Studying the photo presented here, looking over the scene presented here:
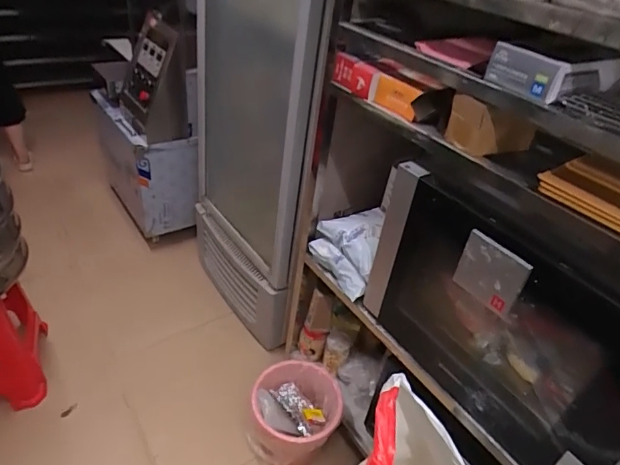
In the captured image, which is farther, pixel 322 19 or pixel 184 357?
pixel 184 357

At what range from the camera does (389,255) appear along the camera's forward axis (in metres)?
1.104

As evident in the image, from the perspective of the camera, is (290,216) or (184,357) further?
(184,357)

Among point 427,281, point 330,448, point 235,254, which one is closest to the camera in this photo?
point 427,281

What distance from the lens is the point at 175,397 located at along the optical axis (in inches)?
91.44

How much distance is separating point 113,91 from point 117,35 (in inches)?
18.46

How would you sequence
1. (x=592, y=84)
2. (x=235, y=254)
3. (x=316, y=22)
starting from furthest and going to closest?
(x=235, y=254), (x=316, y=22), (x=592, y=84)

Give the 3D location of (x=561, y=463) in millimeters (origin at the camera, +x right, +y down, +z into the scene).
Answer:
(452, 415, 826)

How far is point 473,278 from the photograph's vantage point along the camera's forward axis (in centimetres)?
82.1

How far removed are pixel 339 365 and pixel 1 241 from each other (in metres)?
1.106

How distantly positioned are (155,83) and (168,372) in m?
1.410

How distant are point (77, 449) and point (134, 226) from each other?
108.9 cm

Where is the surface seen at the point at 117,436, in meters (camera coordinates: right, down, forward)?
(-0.575, 0.611, 1.365)

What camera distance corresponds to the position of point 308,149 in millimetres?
1465

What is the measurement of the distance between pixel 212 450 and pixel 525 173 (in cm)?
205.2

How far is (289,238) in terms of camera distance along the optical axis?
5.276 feet

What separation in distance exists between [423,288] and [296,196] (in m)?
0.669

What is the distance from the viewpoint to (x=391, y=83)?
3.328ft

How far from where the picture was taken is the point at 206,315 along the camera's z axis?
216.0cm

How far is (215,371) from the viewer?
2240mm

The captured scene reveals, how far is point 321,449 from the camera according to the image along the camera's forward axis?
151.8 centimetres

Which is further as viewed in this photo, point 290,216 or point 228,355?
point 228,355

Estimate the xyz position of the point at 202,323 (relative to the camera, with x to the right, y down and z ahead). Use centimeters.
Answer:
(-51.5, 43.8, 219.2)
